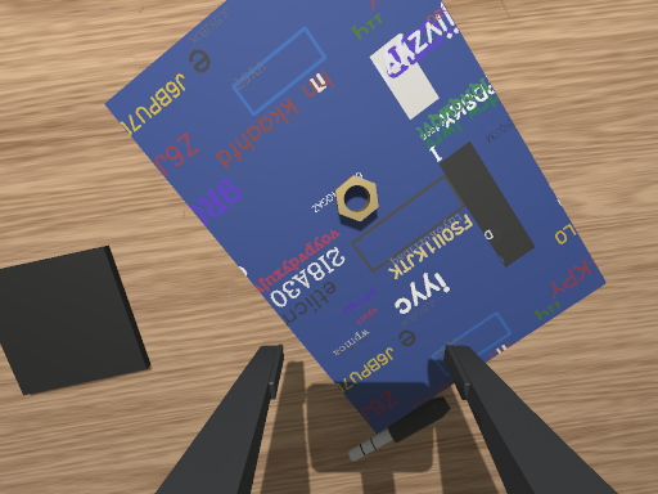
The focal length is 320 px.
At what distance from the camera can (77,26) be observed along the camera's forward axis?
15.4 cm

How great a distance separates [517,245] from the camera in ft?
0.554

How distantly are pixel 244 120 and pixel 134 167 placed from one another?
0.217 ft

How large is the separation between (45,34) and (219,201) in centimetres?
11.5

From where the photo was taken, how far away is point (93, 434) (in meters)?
0.196

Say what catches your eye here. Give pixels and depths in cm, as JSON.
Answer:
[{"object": "tile", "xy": [68, 322], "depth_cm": 17.7}, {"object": "nut", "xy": [370, 198], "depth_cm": 15.2}, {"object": "plug", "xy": [404, 426], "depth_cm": 18.9}, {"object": "book", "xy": [392, 124], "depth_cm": 15.6}]

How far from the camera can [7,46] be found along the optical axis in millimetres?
155

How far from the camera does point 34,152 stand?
16.4 centimetres

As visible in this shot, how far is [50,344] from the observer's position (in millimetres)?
179

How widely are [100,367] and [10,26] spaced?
179 millimetres

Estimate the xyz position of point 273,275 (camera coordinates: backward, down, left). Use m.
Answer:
(-0.168, 0.015, 0.030)

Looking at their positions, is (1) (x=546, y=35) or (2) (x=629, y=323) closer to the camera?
(1) (x=546, y=35)

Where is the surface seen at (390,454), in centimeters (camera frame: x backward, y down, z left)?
(-20.5, 13.3, -3.9)

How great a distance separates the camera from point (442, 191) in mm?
162

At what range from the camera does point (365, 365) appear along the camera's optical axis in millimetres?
179

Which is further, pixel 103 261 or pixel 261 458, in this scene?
pixel 261 458

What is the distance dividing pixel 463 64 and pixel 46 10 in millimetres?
201

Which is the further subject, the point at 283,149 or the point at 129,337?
the point at 129,337
